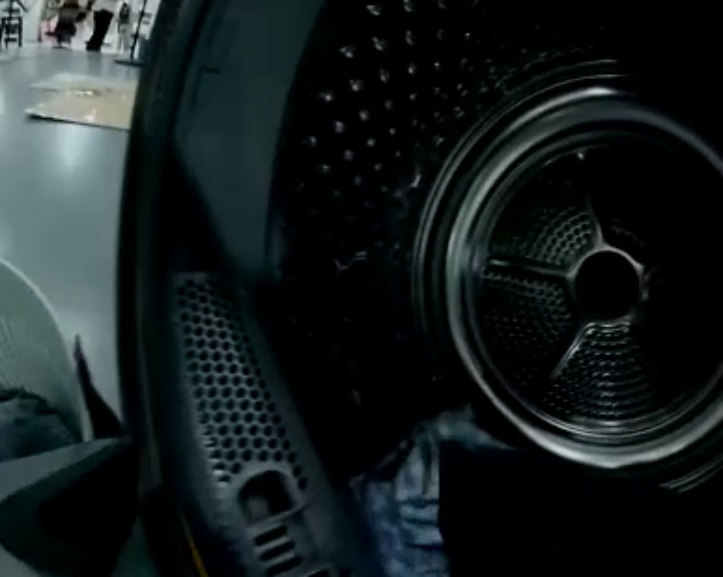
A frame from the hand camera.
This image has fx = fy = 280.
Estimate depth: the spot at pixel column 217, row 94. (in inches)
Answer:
Its depth is about 4 in.
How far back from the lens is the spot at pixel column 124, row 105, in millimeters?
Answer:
Approximately 1042 mm.
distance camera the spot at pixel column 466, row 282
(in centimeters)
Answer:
The spot at pixel column 466, row 282 sits about 48 cm away.
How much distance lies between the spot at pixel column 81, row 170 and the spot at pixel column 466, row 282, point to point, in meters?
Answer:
It's about 1.08 m.
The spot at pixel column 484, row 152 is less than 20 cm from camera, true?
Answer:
nope
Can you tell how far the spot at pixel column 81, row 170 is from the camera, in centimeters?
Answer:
Depth: 56 cm.
